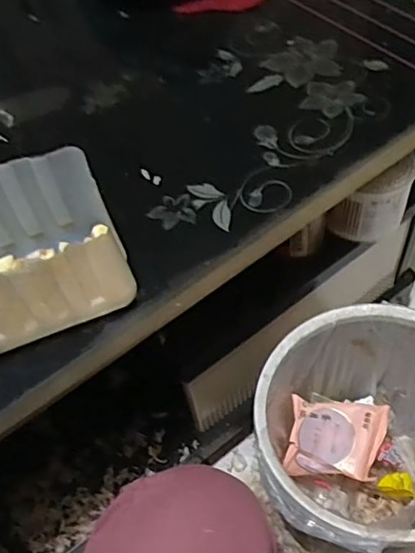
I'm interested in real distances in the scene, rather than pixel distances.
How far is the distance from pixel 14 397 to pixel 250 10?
509 mm

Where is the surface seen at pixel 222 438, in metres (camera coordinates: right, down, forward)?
(0.022, 0.237, 0.774)

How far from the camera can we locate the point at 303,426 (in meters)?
0.627

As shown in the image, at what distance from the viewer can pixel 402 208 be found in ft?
2.197

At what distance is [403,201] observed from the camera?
26.04 inches

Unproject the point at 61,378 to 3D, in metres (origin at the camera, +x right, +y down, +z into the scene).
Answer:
(-0.106, 0.078, 0.407)

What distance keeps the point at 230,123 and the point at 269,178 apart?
0.275 ft

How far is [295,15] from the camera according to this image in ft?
2.213

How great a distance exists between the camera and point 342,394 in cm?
71.2

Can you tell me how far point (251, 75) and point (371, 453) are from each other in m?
0.419

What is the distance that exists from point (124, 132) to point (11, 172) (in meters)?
0.166

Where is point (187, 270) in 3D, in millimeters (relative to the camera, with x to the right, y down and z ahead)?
(-15, -1, 452)

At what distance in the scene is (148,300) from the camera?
0.442 metres

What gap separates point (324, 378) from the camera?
68.6 centimetres

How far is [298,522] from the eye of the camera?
19.93 inches

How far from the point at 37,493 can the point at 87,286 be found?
0.444 m

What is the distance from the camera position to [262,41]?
25.70 inches
